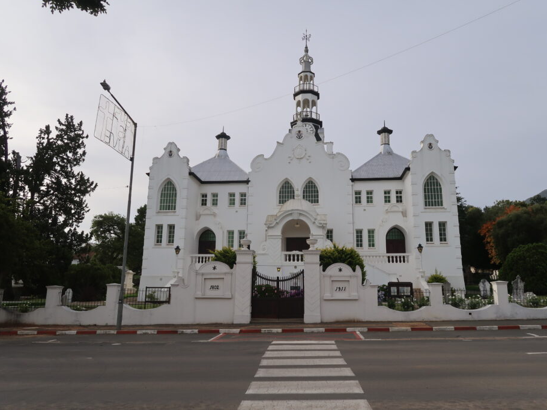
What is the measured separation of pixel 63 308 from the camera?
56.7ft

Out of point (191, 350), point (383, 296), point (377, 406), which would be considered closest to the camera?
point (377, 406)

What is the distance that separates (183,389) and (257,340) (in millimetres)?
6331

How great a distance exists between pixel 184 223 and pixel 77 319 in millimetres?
15455

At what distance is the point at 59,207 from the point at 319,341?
95.4ft

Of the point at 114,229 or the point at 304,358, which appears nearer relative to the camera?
the point at 304,358

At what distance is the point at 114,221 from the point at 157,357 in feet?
177

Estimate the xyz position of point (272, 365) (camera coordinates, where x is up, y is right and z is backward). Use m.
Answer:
(-3.46, -0.02, -8.31)

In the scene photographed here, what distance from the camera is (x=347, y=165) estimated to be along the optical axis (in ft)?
108

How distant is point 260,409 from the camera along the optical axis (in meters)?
5.34

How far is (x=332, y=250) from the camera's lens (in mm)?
23686

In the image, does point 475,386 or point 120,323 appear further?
point 120,323

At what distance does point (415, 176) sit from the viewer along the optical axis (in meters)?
30.1

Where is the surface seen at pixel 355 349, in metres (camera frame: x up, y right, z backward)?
(-3.87, 2.20, -10.26)

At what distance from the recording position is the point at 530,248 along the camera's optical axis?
24.4 meters

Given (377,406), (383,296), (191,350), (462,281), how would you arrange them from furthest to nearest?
1. (462,281)
2. (383,296)
3. (191,350)
4. (377,406)

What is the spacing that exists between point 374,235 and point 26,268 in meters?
24.4

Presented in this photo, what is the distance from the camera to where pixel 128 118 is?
56.9 feet

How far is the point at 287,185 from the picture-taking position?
109 feet

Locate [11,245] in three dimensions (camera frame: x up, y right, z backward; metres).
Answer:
(-1.87, -11.97, -18.05)

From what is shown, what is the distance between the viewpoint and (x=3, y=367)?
893cm

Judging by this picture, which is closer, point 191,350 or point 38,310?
point 191,350

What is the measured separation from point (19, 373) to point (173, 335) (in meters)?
6.71
